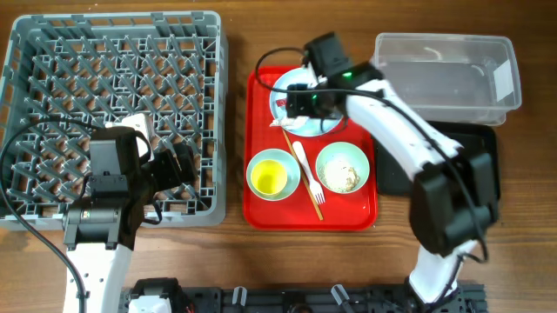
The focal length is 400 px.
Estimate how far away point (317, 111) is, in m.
0.77
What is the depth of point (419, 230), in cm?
51.9
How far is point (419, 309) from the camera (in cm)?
70.1
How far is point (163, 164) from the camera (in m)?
0.65
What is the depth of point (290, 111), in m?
0.80
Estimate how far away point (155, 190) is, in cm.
62.2
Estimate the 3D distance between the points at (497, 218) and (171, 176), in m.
0.48
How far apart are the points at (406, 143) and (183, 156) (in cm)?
35.6
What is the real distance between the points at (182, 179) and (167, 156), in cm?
4.7
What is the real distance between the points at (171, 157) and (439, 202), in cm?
40.6
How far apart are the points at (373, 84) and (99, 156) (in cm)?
39.5
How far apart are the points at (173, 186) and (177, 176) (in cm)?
2.1
